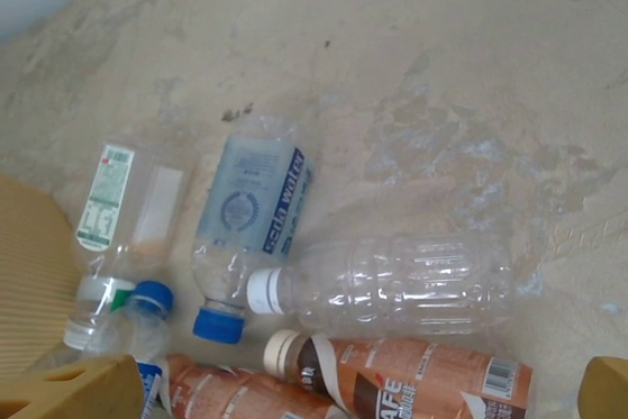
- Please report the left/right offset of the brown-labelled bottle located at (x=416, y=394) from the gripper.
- Right 0.029 m
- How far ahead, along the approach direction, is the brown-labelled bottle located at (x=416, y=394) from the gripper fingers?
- 0.095 m
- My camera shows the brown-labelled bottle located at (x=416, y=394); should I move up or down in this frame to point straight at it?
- Down
